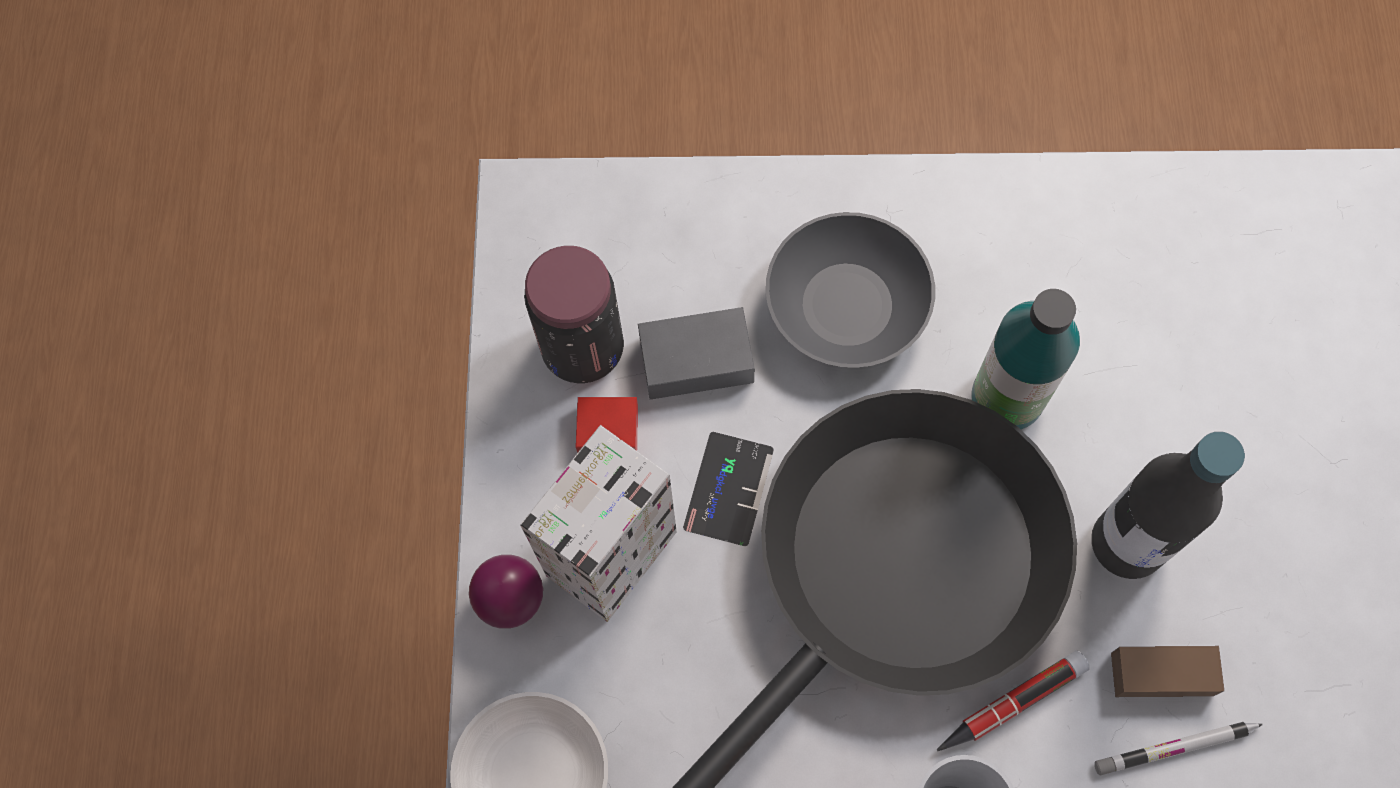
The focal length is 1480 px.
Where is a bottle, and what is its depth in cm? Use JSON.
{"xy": [1028, 357], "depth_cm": 107.5}
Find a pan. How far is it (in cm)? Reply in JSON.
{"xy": [907, 554], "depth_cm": 116.6}
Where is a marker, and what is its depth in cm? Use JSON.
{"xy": [1018, 699], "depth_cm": 111.3}
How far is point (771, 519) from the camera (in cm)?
114.2
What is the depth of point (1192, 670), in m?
1.109
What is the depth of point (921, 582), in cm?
115.8
